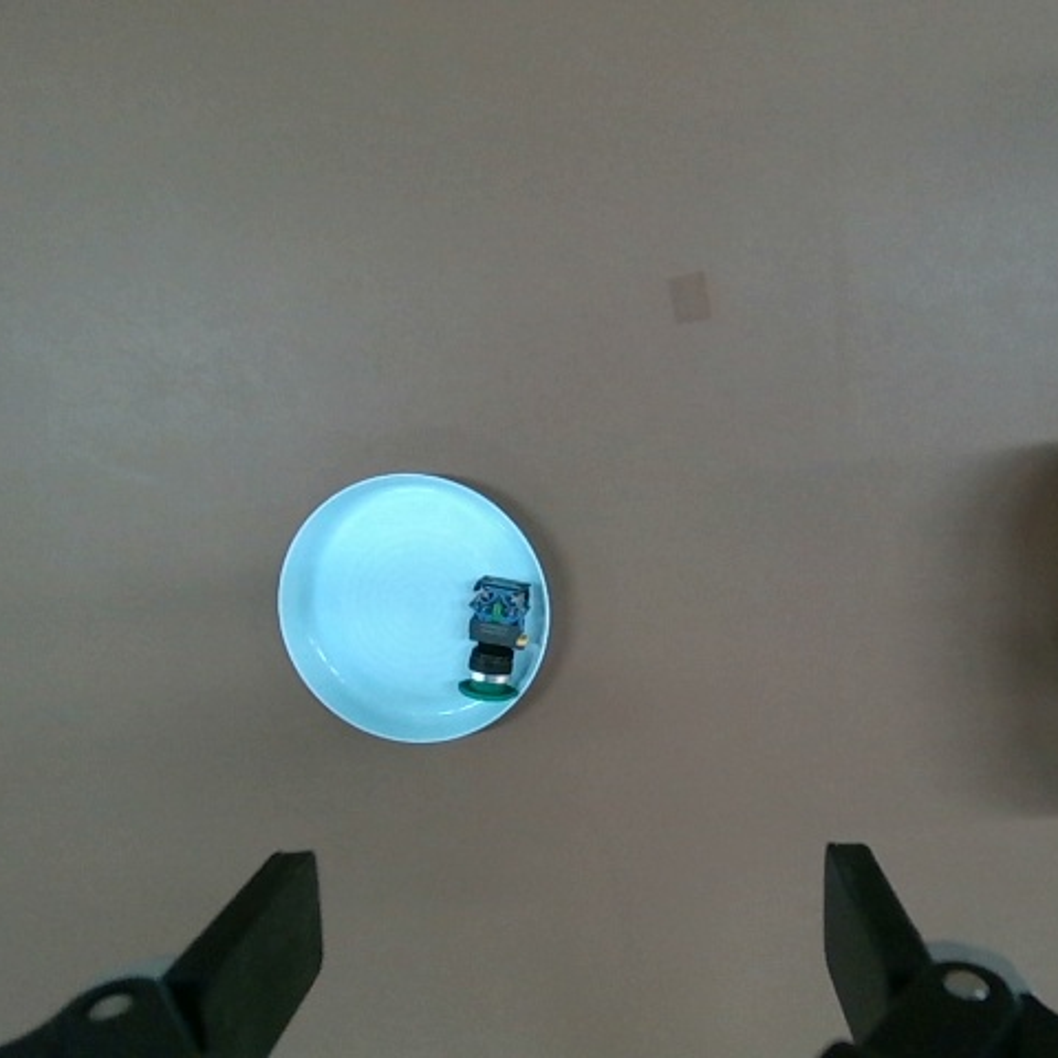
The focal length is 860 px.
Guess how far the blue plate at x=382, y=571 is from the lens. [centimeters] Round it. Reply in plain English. The distance between the lens and the blue plate at x=382, y=571 is 59 centimeters.
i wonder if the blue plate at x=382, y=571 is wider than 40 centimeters no
